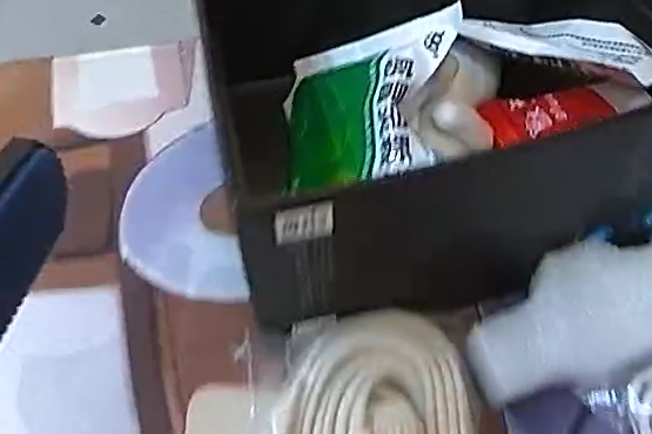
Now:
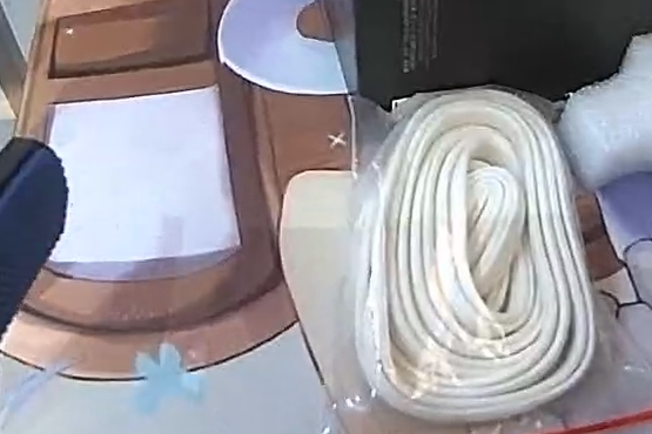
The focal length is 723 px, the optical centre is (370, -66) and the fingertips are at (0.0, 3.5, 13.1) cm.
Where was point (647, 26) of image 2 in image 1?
[562, 237]
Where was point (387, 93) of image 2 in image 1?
[285, 321]
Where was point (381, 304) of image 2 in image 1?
out of view
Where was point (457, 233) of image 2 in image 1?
out of view
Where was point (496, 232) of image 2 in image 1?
out of view
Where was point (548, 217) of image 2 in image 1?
out of view
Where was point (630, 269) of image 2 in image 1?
out of view
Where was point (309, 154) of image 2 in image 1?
[211, 367]
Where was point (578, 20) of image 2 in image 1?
[490, 234]
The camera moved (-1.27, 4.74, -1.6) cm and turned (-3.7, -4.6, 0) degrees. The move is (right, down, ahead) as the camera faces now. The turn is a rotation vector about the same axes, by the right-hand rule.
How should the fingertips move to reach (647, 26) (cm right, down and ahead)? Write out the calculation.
Match in image 1: (562, 237)
Lens distortion: too large to triangulate
Estimated depth: about 20.2 cm
Right of the camera: about 8.2 cm
Down from the camera: about 2.7 cm
Offset = (right, down, depth) - fingertips = (8.2, 2.7, 20.2) - (0.0, 3.5, 13.1) = (8.2, -0.8, 7.1) cm
Would the fingertips close on that exact spot? no
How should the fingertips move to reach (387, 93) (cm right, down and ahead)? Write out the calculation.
Match in image 1: (285, 321)
Lens distortion: too large to triangulate
Estimated depth: about 19.2 cm
Right of the camera = (x - centre x) * depth / focal length = (387 - 370) * 19.2 / 723 = 0.5 cm
Down from the camera = (y - centre y) * depth / focal length = (93 - (-66)) * 19.2 / 723 = 4.2 cm
Offset = (right, down, depth) - fingertips = (0.5, 4.2, 19.2) - (0.0, 3.5, 13.1) = (0.5, 0.7, 6.1) cm
Would the fingertips close on that exact spot? no
